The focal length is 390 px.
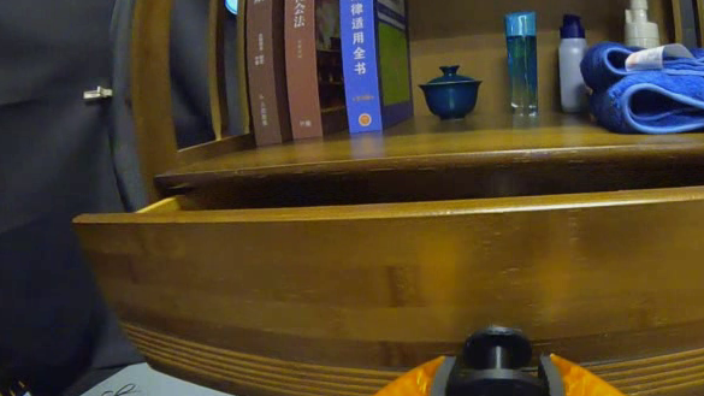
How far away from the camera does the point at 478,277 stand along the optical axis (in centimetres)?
12.9

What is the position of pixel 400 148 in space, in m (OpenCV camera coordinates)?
(0.031, -0.037, 0.256)

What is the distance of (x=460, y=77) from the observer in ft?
1.398

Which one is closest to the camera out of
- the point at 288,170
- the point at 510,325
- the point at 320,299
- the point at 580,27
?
the point at 510,325

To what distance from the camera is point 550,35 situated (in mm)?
448

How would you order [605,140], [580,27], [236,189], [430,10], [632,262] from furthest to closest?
[430,10] → [580,27] → [236,189] → [605,140] → [632,262]

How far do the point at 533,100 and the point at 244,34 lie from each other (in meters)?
0.354

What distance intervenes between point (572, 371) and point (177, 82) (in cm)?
124.7

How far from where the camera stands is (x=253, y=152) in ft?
1.226

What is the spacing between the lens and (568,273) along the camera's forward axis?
4.63 inches

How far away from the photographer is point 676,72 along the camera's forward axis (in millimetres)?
187

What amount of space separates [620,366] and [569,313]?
0.040m

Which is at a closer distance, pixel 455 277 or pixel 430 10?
pixel 455 277

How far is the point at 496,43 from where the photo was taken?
48.1 centimetres

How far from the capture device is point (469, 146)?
0.748 feet

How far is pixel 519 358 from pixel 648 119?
0.202m

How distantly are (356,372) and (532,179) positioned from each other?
0.146m

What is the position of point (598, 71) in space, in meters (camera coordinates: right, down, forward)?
(0.179, -0.115, 0.243)

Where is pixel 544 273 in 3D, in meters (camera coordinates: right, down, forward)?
(0.064, 0.031, 0.121)

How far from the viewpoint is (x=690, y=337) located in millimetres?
105

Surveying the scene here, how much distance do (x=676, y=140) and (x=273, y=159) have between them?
0.274 metres

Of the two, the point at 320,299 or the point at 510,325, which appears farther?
the point at 320,299
